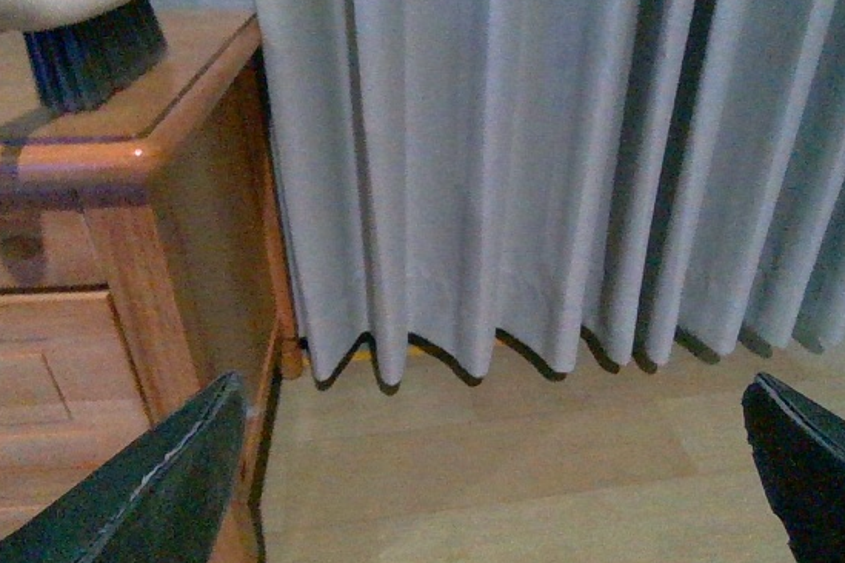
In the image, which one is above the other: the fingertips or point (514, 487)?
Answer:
The fingertips.
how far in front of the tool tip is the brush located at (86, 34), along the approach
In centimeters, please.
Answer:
35.8 cm.
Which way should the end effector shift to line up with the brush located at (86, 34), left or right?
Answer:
Left.
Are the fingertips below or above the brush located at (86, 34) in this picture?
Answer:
Below.
